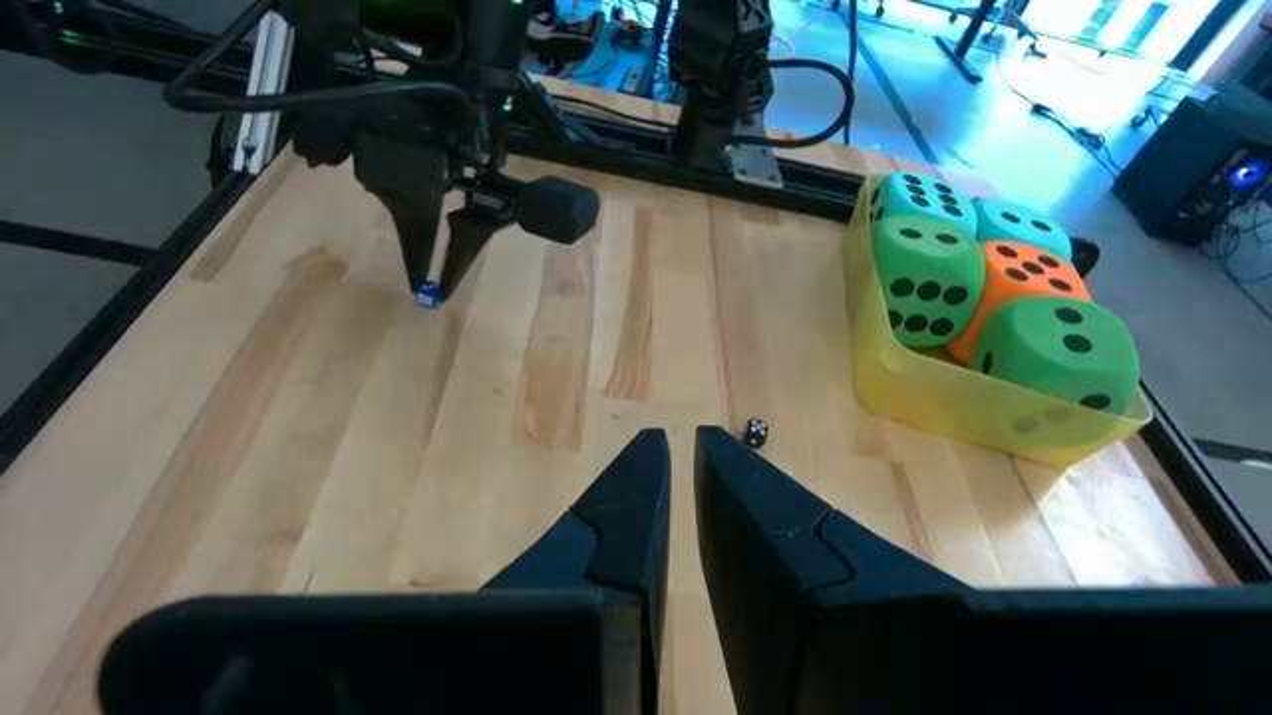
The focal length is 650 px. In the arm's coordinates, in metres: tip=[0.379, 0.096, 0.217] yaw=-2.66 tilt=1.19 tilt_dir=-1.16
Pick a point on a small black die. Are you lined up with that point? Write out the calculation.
Small black die: at (758, 428)
Spot straight below the gripper: below the image
Gap right in the image ≈ 0.109 m
Gap up in the image ≈ 0.211 m
Image right, in the arm's axes = (cos(yaw), sin(yaw)) = (cos(-2.66), sin(-2.66)) = (-0.886, -0.463)
Image up, in the arm's axes = (-sin(yaw), cos(yaw)) = (0.463, -0.886)
Move = gap right * image right + gap up * image up = 0.109 * (-0.886, -0.463) + 0.211 * (0.463, -0.886) = (0.001, -0.237) m
Target = tip + move = (0.379, 0.096) + (0.001, -0.237) = (0.380, -0.141) m
Length of the move = sqrt(0.001^2 + (-0.237)^2) = 0.237 m
Lined up (within 0.02 m)? 0.237 >= 0.02, so no
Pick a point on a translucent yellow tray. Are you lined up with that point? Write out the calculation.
Translucent yellow tray: at (921, 390)
Spot straight below the gripper: below the image
Gap right in the image ≈ 0.227 m
Gap up in the image ≈ 0.246 m
Image right, in the arm's axes = (cos(yaw), sin(yaw)) = (cos(-2.66), sin(-2.66)) = (-0.886, -0.463)
Image up, in the arm's axes = (-sin(yaw), cos(yaw)) = (0.463, -0.886)
Move = gap right * image right + gap up * image up = 0.227 * (-0.886, -0.463) + 0.246 * (0.463, -0.886) = (-0.087, -0.323) m
Target = tip + move = (0.379, 0.096) + (-0.087, -0.323) = (0.292, -0.227) m
Length of the move = sqrt((-0.087)^2 + (-0.323)^2) = 0.335 m
Lined up (within 0.02 m)? 0.335 >= 0.02, so no
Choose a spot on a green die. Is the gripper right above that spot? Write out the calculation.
Green die: at (929, 265)
Spot straight below the gripper: below the image
Gap right in the image ≈ 0.232 m
Gap up in the image ≈ 0.320 m
Image right, in the arm's axes = (cos(yaw), sin(yaw)) = (cos(-2.66), sin(-2.66)) = (-0.886, -0.463)
Image up, in the arm's axes = (-sin(yaw), cos(yaw)) = (0.463, -0.886)
Move = gap right * image right + gap up * image up = 0.232 * (-0.886, -0.463) + 0.320 * (0.463, -0.886) = (-0.057, -0.391) m
Target = tip + move = (0.379, 0.096) + (-0.057, -0.391) = (0.322, -0.295) m
Length of the move = sqrt((-0.057)^2 + (-0.391)^2) = 0.395 m
Lined up (within 0.02 m)? 0.395 >= 0.02, so no
